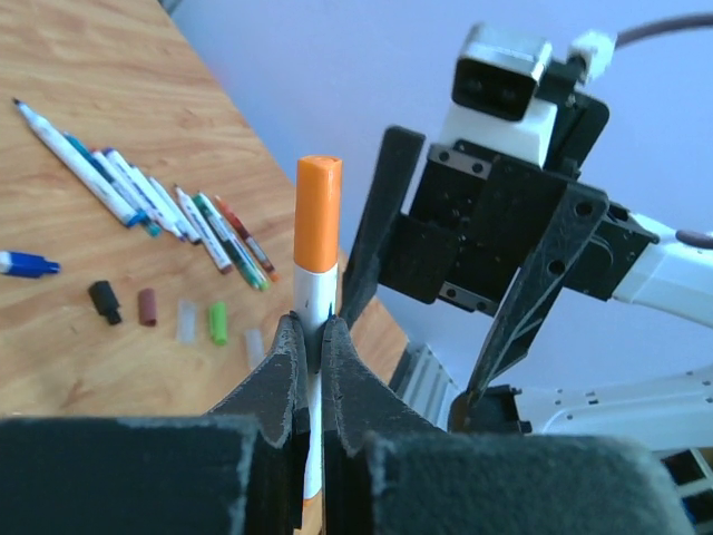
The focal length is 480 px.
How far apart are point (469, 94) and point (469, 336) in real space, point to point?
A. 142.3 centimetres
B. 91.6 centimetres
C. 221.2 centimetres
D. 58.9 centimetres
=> D. 58.9 centimetres
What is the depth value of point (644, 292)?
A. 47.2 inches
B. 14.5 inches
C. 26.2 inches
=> B. 14.5 inches
